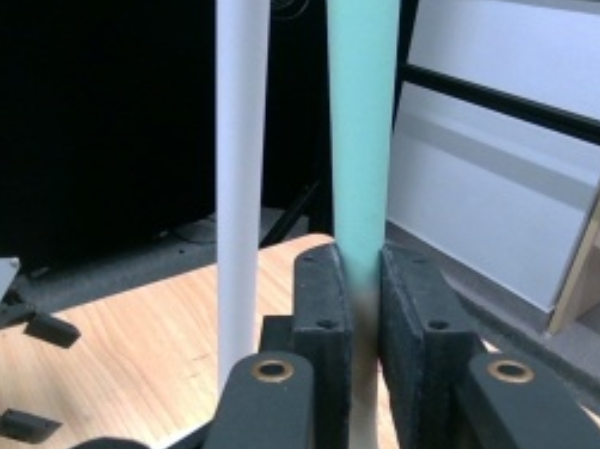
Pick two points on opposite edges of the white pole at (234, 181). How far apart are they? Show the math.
Real span ≈ 1.9 cm
Opposite edges: (216, 181), (261, 181)
Apparent span = 261 - 216 = 45 px
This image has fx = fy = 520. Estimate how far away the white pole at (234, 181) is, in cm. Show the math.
Distance = focal length * real span / apparent span = 520 * 1.9 / 45 = 22.0 cm
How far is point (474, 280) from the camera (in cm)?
169.7
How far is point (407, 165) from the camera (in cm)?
178.3
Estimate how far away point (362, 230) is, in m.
0.10
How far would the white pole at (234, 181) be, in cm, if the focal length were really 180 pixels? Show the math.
Distance = focal length * real span / apparent span = 180 * 1.9 / 45 = 7.6 cm
